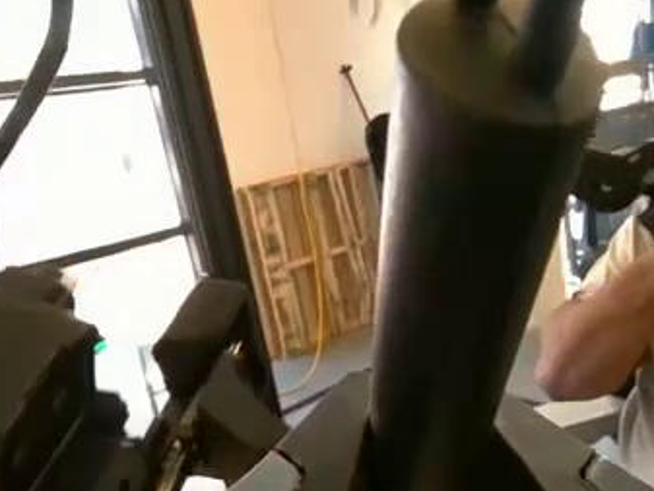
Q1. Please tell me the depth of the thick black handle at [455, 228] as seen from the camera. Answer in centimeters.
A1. 5.5

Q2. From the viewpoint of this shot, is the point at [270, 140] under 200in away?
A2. yes

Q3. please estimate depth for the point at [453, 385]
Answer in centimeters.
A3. 6.8

